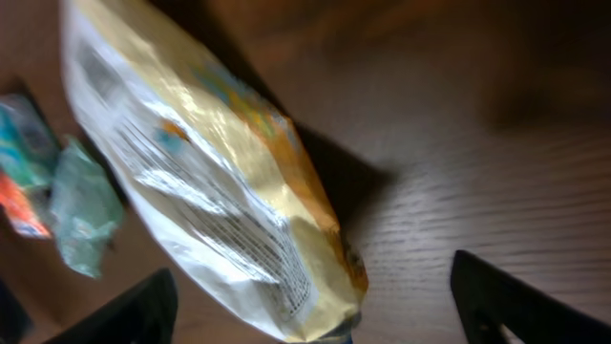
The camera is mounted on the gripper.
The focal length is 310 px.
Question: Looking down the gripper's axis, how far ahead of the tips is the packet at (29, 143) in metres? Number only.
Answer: 0.166

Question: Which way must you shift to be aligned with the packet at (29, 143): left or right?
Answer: left

